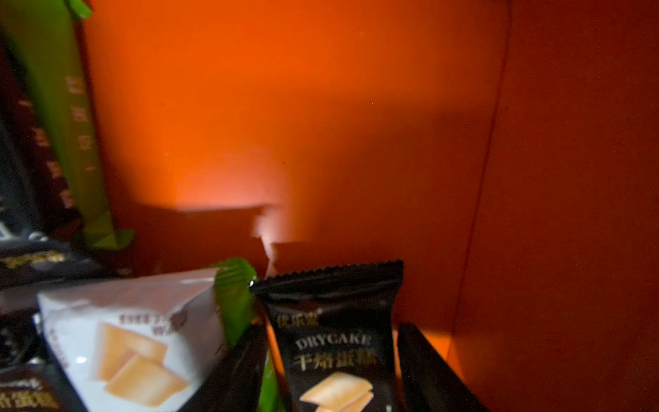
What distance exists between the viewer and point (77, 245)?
7.0 cm

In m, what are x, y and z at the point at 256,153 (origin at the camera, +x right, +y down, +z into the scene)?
(-0.025, -0.016, 0.080)

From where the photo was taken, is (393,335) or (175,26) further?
(393,335)

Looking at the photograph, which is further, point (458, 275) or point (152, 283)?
point (458, 275)

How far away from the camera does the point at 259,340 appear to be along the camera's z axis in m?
0.087

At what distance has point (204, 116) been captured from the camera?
77mm

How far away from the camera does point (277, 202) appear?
0.085 metres

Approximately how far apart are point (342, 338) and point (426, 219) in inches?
2.05

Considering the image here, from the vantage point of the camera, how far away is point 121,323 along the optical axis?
0.200 feet

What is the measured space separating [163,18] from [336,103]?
0.187 ft

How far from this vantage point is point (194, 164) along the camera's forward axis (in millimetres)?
82

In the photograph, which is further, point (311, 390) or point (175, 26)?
point (311, 390)

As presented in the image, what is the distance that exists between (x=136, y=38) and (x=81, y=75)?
0.81 inches

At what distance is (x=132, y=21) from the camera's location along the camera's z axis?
0.070m

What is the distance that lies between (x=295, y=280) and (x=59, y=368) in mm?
70

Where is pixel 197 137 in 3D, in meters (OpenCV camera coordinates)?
(-0.045, -0.021, 0.079)

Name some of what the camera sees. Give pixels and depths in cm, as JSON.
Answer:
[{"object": "black cookie packet", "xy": [335, 342], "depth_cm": 8.7}, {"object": "white packet", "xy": [128, 342], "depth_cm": 6.3}]

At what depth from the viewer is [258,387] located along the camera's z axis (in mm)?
86
